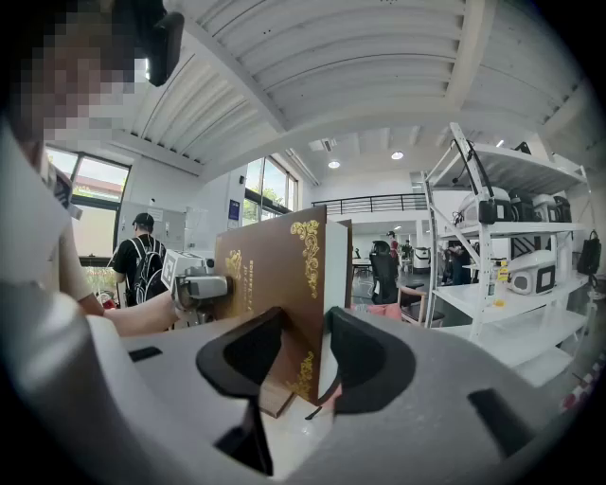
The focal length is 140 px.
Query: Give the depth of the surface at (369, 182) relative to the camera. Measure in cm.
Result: About 632 cm.
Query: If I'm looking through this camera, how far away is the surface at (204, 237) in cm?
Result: About 234 cm.
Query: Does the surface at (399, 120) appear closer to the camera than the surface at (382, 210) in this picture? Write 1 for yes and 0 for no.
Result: 1
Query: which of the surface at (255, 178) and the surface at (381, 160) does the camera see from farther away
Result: The surface at (381, 160).
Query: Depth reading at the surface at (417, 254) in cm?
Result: About 474 cm.
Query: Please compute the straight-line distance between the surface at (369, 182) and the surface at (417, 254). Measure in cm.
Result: About 393 cm.
